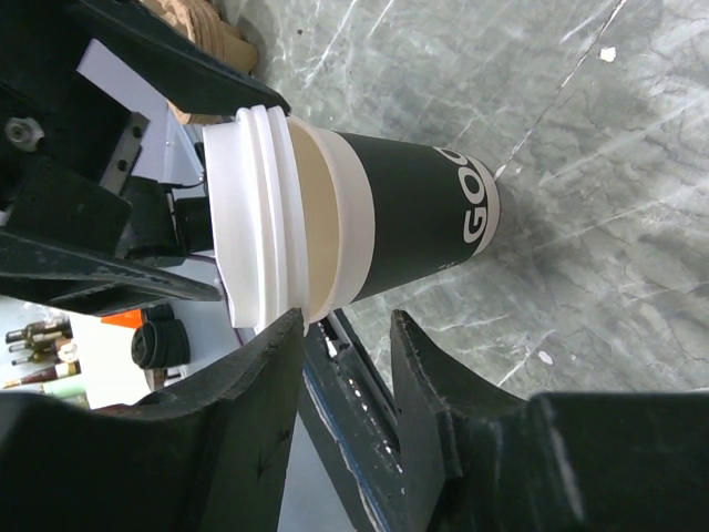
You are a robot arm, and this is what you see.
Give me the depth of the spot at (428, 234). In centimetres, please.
18.4cm.

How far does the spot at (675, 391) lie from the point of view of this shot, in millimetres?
About 184mm from the camera.

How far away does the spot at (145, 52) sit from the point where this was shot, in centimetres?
Approximately 18.7cm.

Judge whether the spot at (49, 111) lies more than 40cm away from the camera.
nope

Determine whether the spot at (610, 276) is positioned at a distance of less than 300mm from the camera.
yep

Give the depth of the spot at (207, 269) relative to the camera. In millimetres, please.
Around 622mm.

